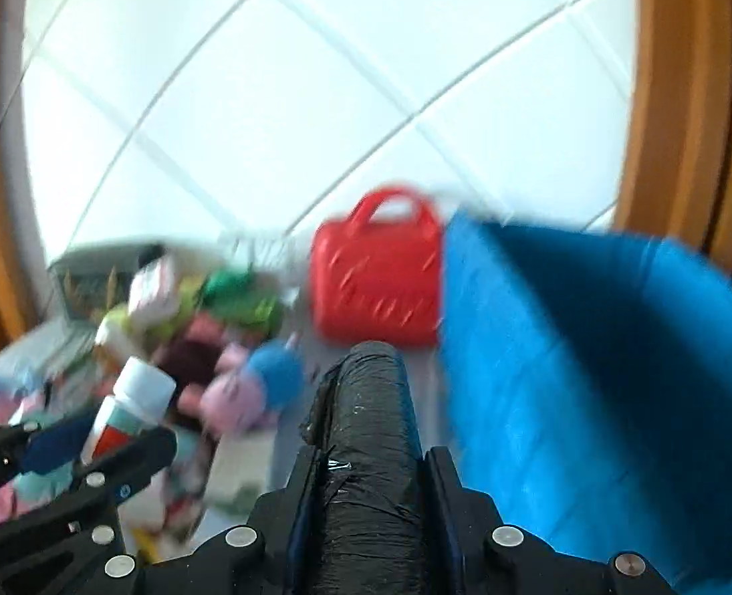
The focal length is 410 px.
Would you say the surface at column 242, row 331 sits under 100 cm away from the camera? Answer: Yep.
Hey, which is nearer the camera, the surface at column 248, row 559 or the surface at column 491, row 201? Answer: surface at column 248, row 559
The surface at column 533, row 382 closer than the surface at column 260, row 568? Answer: Nope.
